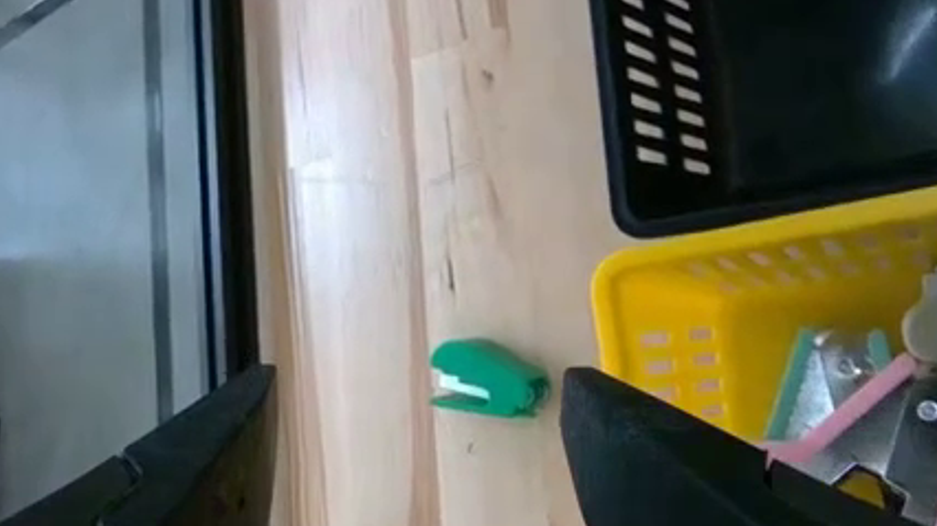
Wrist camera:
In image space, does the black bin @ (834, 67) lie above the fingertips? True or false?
True

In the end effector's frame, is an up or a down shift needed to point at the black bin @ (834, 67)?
up

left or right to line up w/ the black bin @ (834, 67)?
right

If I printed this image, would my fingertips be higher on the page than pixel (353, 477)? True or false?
True

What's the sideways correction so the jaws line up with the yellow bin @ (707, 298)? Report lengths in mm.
79 right

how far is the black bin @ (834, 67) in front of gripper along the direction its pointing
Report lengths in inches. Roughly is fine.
4

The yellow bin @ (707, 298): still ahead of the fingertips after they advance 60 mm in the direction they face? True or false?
True

